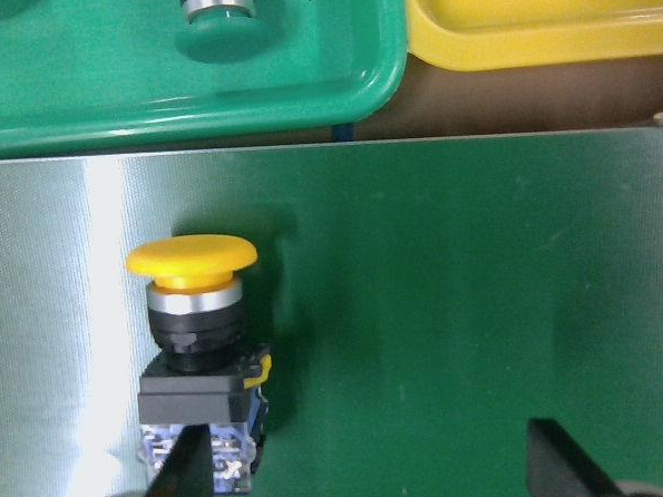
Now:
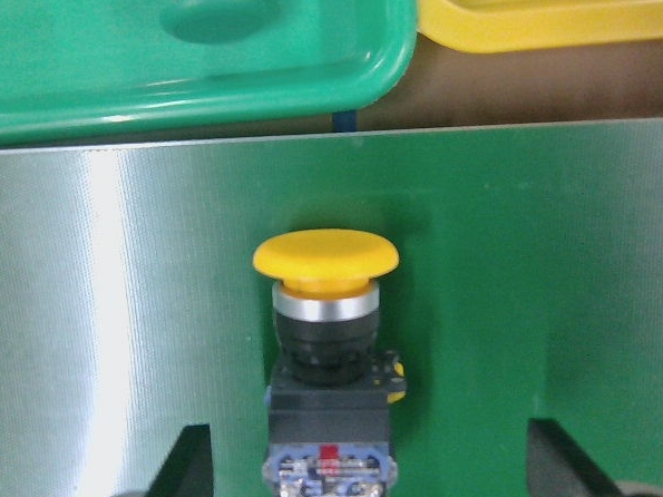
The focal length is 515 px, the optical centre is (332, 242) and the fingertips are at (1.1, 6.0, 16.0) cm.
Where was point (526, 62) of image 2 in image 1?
[511, 79]
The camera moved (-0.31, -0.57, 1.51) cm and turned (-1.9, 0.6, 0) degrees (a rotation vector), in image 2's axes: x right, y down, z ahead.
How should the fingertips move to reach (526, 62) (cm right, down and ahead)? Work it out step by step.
Match in image 1: (511, 79)
Lens distortion: small
Corrected for the turn = (511, 79) rotated by (1.9, -0.6, 0) degrees = (507, 61)
Disparity in x = 507 − 526 = -19 px
Pixels from centre = 507 − 332 = 175 px
Depth = (focal length × move right − pixels from centre × move ahead) ÷ disparity = (515 × (-0.31) − 175 × 1.51) ÷ (-19) = (-159.65 − 264.25) ÷ (-19) = -423.9 ÷ (-19) = 22.3 cm
Right of the camera = (x − centre x) × depth ÷ focal length = (526 − 332) × 22.3 ÷ 515 = 8.4 cm
Down from the camera = (y − centre y) × depth ÷ focal length = (62 − 242) × 22.3 ÷ 515 = -7.8 cm
Offset = (right, down, depth) − fingertips = (8.4, -7.8, 22.3) − (1.1, 6.0, 16.0) = (7.3, -13.8, 6.3) cm
Between the fingers? no
